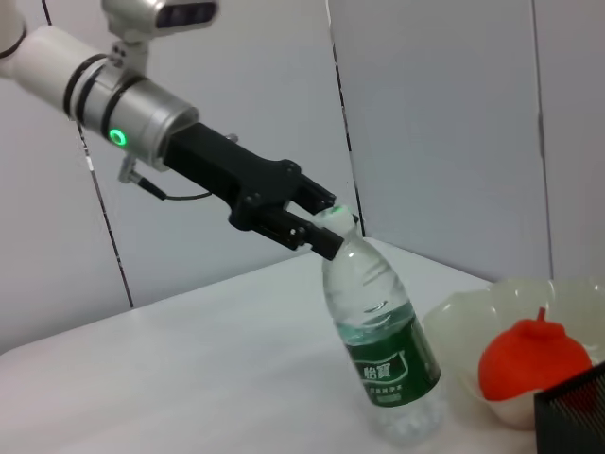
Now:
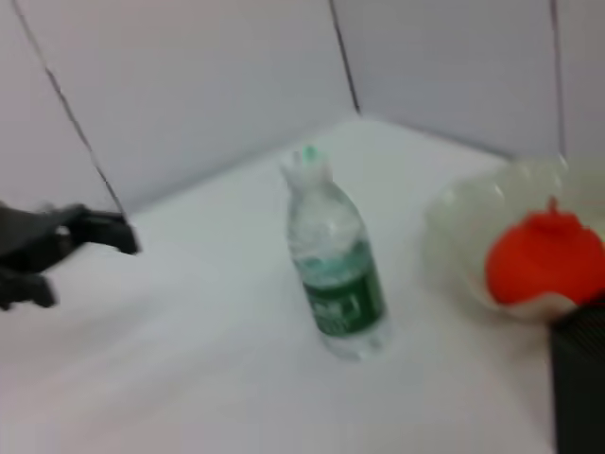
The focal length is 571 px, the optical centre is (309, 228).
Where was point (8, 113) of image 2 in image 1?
[46, 201]
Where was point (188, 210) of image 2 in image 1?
[195, 308]
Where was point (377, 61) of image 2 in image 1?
[385, 192]
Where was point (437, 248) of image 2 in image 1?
[433, 350]
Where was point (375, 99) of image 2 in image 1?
[381, 226]
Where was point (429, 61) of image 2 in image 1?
[432, 193]
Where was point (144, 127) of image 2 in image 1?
[166, 227]
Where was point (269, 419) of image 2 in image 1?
out of view
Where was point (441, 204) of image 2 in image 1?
[439, 311]
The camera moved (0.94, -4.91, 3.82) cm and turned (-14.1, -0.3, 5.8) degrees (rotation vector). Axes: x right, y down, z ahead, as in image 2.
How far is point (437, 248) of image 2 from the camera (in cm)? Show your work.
Match in image 1: (433, 350)
Lens distortion: small
Without the rotation = (433, 350) rotated by (14.1, 0.3, -5.8) degrees = (438, 195)
Disparity in y = 195 - 248 = -53 px
Pixels from centre = 195 - 228 = -33 px
Depth = (focal length * move down - pixels from centre * move ahead) / disparity = (571 * (-4.91) - (-33) * 3.82) / (-53) = (-2803.61 - (-126.06)) / (-53) = -2677.55 / (-53) = 50.5 cm
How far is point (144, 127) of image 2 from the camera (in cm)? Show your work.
Match in image 1: (166, 227)
Lens distortion: small
Without the rotation = (166, 227) rotated by (14.1, 0.3, -5.8) degrees = (159, 99)
Disparity in y = 99 - 127 = -28 px
Pixels from centre = 99 - 228 = -129 px
Depth = (focal length * move down - pixels from centre * move ahead) / disparity = (571 * (-4.91) - (-129) * 3.82) / (-28) = (-2803.61 - (-492.78)) / (-28) = -2310.83 / (-28) = 82.5 cm
